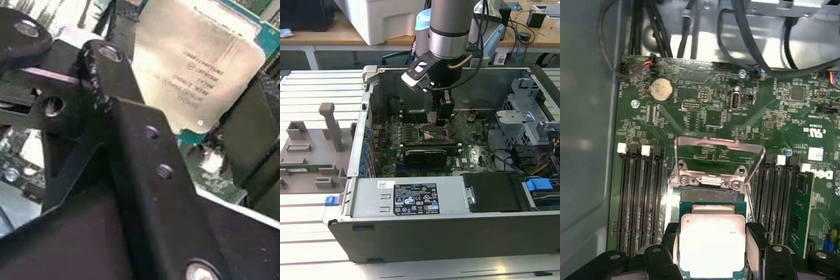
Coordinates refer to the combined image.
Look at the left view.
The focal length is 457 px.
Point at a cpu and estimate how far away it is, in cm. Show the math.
Pixel: (195, 56)
Opposite edges: (135, 23), (243, 91)
Apparent size = sqrt((243 - 135)**2 + (91 - 23)**2) = 128 px
Physical size ~ 4.3 cm
Depth = focal length * physical size / apparent size = 457 * 4.3 / 128 = 15.4 cm
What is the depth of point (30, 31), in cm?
10.8
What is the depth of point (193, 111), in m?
0.157
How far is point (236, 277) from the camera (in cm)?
7.6
